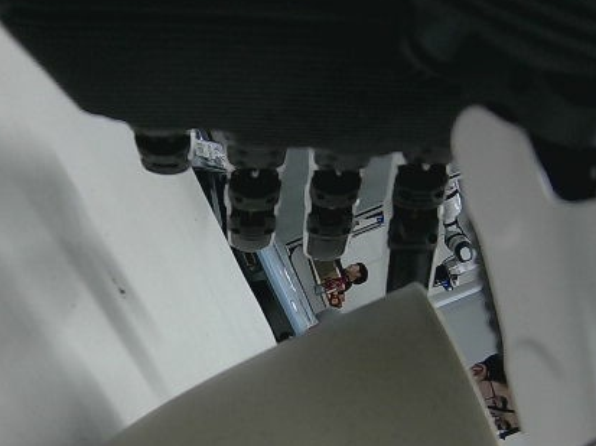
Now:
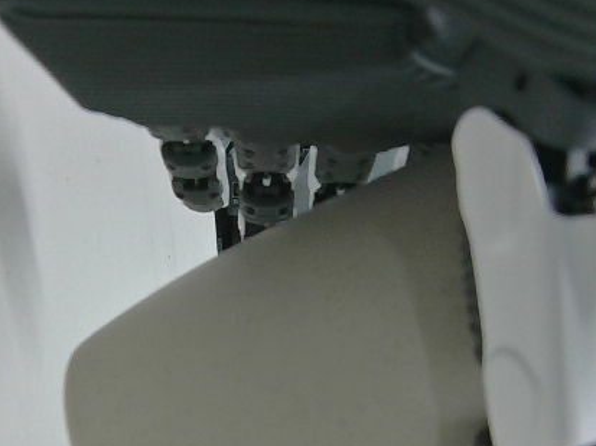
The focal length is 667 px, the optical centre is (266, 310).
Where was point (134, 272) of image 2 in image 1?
hidden
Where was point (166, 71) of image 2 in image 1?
on the gripper
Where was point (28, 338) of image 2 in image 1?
out of view
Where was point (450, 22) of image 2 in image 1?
on the gripper
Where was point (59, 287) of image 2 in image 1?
out of view
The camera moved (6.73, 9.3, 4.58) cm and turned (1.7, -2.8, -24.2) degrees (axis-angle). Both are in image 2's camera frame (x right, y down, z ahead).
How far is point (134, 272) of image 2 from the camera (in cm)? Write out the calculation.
Match in image 1: hidden, so can't triangulate
Depth by eye ≈ 40.9 cm
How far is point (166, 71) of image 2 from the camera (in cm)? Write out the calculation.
Match in image 1: it moves with the camera, so can't triangulate
Depth by eye ≈ 8.2 cm
